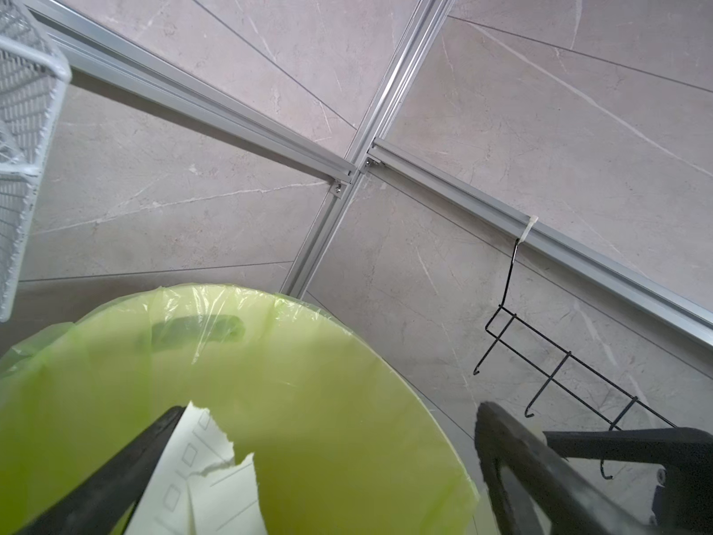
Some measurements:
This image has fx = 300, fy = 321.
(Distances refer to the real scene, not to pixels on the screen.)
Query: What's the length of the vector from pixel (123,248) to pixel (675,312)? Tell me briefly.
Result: About 23.9 in, straight-line.
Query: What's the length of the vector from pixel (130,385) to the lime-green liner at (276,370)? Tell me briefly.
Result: About 4.9 in, straight-line.
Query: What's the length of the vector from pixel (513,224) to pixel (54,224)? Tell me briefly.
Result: About 19.9 in, straight-line.
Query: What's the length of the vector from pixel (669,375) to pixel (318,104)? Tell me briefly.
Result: About 21.2 in, straight-line.
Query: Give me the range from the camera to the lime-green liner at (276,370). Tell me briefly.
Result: Roughly 11.1 in from the viewpoint.
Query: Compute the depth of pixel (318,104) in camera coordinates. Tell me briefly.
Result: Depth: 15.8 in.
